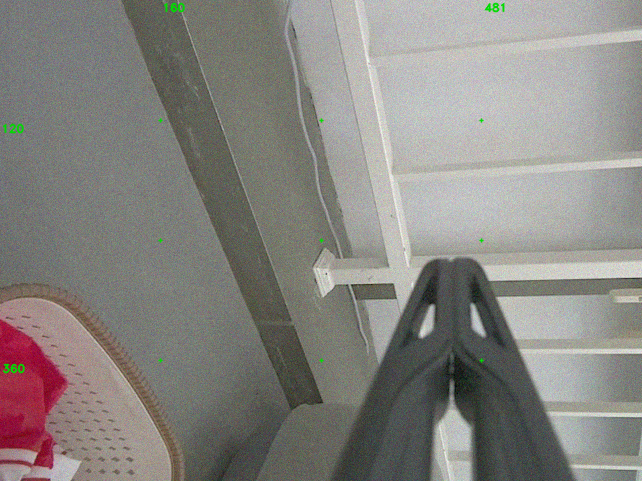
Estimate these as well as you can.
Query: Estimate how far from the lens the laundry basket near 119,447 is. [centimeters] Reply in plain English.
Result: From the viewpoint of this photo, the laundry basket near 119,447 is 51.0 centimeters away.
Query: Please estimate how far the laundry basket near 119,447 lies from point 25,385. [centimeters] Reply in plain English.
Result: The laundry basket near 119,447 and point 25,385 sit about 11.3 centimeters from each other.
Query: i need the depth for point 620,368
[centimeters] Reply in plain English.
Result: From where the picture was taken, point 620,368 is about 109.4 centimeters away.
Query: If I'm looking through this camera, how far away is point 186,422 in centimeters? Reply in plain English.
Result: The camera sees point 186,422 at a depth of 73.2 centimeters.
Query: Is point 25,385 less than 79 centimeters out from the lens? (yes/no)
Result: yes
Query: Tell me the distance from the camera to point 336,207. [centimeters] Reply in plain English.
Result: The z-distance from the camera to point 336,207 is 108.4 centimeters.
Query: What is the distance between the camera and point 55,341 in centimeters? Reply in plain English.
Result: From the viewpoint of this photo, point 55,341 is 45.0 centimeters away.
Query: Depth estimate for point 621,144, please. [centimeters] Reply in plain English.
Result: The scene depth at point 621,144 is 89.4 centimeters.
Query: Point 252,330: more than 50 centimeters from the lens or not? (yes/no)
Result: yes
